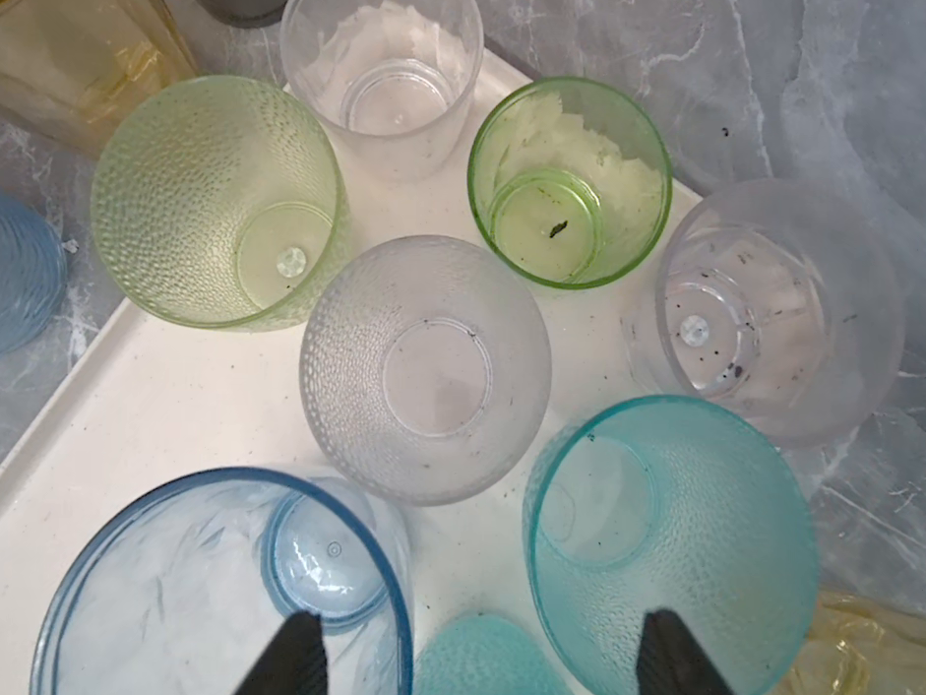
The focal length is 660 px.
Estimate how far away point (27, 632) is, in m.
0.27
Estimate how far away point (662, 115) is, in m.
0.33
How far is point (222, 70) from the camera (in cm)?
32.3
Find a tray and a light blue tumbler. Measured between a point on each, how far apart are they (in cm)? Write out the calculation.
Tray: at (171, 403), depth ≈ 29.0 cm
Light blue tumbler: at (663, 505), depth ≈ 18.4 cm
Gap in the image plane ≈ 18.8 cm
Depth gap = 29.0 − 18.4 = 10.6 cm
Total distance = √(gap in the image plane² + depth gap²) = √(18.8² + 10.6²) = 21.6 cm
